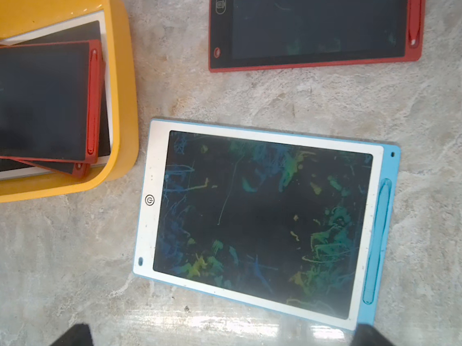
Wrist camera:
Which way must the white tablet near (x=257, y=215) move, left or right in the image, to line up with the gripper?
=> Left.
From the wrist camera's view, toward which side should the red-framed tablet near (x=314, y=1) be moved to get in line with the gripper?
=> Left.
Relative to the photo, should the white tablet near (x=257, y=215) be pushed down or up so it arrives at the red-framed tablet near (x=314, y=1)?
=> Up.
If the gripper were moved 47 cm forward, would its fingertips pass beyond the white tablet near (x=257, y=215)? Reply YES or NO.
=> YES.
